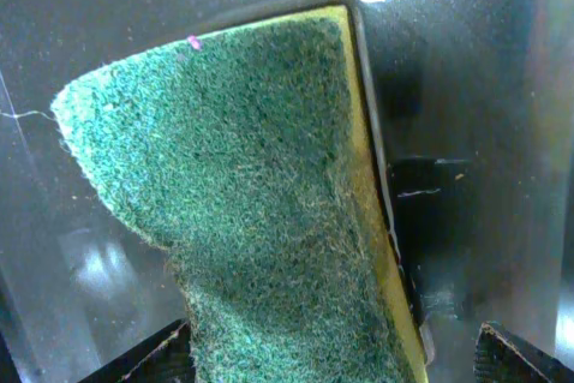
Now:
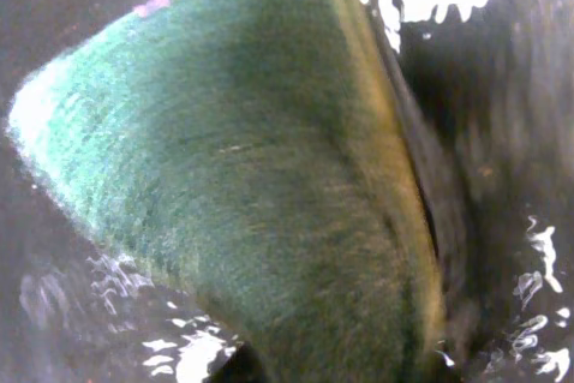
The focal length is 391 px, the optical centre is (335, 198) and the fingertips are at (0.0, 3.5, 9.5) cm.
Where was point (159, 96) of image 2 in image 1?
[181, 117]
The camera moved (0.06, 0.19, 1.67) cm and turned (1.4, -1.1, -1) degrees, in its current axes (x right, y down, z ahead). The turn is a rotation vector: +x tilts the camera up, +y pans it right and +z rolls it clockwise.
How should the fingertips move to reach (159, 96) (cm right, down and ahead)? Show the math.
Match in image 1: (181, 117)
Lens distortion: small
Corrected for the turn = (181, 117) rotated by (-1.4, 1.1, 1) degrees = (192, 125)
Parallax in x = 192 − 159 = 33 px
Pixels from centre = 192 − 335 = -143 px
Depth = (focal length × move right − pixels from centre × move ahead) ÷ parallax = (391 × 0.06 − (-143) × 1.67) ÷ 33 = (23.46 − (-238.81)) ÷ 33 = 262.27 ÷ 33 = 7.9 cm
Right of the camera = (x − centre x) × depth ÷ focal length = (159 − 335) × 7.9 ÷ 391 = -3.6 cm
Down from the camera = (y − centre y) × depth ÷ focal length = (96 − 198) × 7.9 ÷ 391 = -2.1 cm
Offset = (right, down, depth) − fingertips = (-3.6, -2.1, 7.9) − (0.0, 3.5, 9.5) = (-3.6, -5.6, -1.6) cm
Between the fingers? no
